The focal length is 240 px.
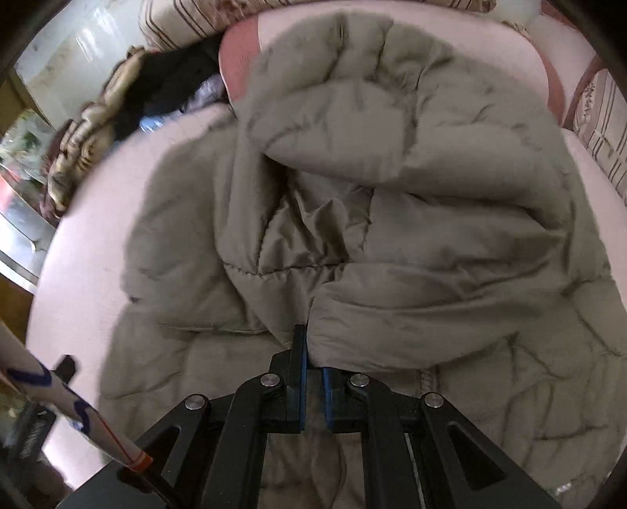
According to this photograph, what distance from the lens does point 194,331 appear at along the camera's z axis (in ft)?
0.512

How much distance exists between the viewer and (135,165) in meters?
0.348

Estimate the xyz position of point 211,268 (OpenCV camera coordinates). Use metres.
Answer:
(-0.065, -0.001, 0.151)

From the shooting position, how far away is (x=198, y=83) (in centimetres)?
37.3

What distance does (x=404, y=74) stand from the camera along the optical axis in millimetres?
122

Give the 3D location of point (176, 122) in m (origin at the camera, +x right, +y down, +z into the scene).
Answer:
(-0.284, -0.315, 0.385)

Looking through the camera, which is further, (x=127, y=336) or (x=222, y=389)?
(x=127, y=336)

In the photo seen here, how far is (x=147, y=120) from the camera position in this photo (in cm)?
38.9

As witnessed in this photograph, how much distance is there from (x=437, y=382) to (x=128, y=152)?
0.647 m

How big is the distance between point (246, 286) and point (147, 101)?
1.933 feet

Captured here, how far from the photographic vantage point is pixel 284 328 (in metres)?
0.136

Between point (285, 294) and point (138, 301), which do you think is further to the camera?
point (138, 301)

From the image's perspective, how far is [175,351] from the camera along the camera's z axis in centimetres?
15.0

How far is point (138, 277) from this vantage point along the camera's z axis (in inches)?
6.49

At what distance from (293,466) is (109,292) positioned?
28.8cm

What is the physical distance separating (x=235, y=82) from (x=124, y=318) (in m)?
0.444

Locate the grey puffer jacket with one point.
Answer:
(392, 219)
